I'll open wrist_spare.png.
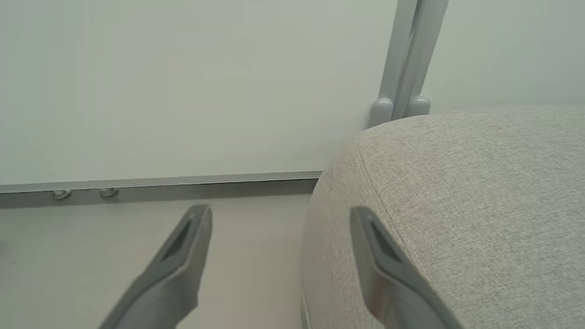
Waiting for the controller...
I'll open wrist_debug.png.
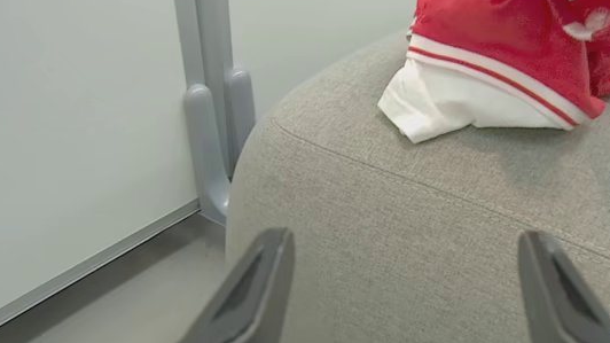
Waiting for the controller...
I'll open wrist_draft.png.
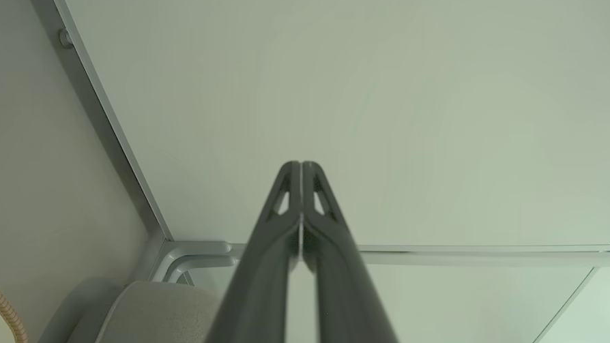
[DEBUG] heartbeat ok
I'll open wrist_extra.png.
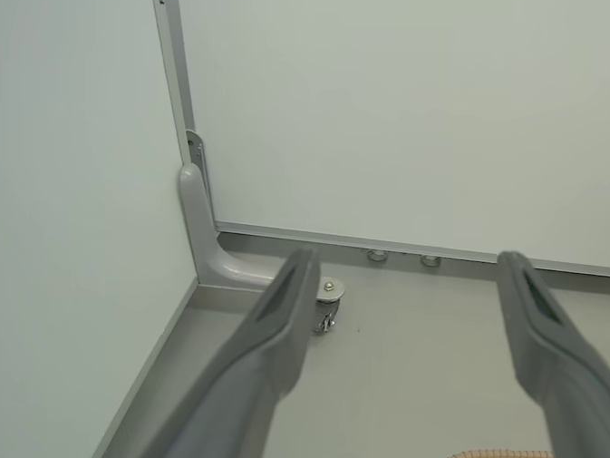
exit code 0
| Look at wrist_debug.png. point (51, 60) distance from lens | 23.0 in |
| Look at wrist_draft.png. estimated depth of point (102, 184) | 28.4 in |
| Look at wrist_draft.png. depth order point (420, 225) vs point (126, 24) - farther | point (420, 225) |
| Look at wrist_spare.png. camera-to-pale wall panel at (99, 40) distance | 20.4 in |
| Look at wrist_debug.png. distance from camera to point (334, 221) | 15.8 in |
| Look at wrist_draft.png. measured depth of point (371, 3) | 19.4 in |
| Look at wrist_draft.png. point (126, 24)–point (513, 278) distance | 41.5 in |
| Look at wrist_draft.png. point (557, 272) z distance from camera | 33.8 in |
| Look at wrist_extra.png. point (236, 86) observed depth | 24.9 in |
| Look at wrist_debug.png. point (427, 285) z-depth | 14.2 in |
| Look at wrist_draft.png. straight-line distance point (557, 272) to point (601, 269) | 4.2 in |
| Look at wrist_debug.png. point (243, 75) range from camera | 30.7 in |
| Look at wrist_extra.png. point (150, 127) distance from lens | 19.6 in |
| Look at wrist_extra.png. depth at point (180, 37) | 23.8 in |
